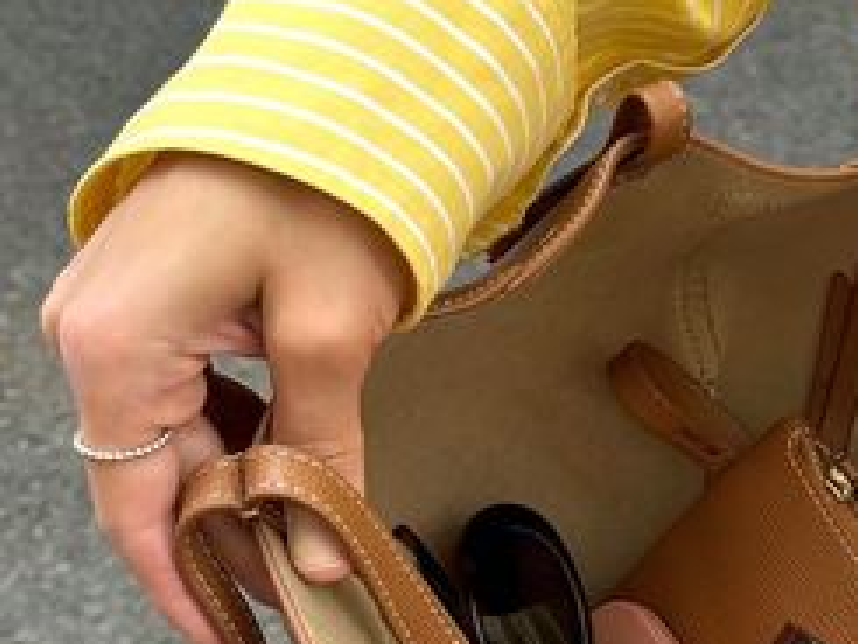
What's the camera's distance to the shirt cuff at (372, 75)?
About 1.08 m.
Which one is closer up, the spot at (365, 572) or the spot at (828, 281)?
The spot at (365, 572).
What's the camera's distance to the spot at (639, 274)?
About 1.21 m.
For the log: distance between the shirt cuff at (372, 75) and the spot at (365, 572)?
About 0.13 m.
